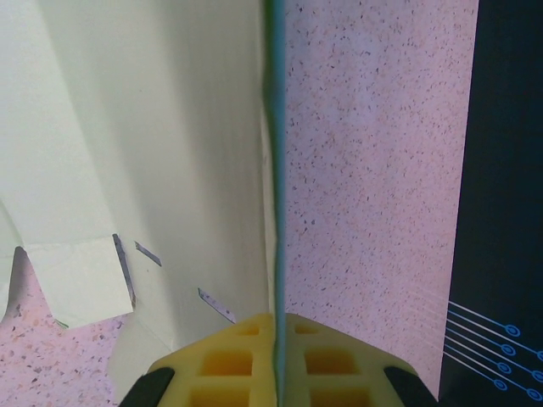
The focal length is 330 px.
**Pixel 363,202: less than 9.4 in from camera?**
no

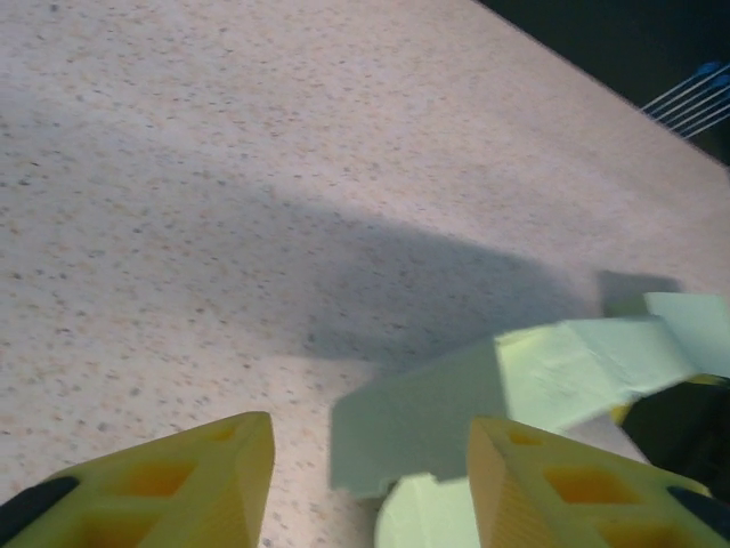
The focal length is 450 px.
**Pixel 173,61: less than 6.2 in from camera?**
no

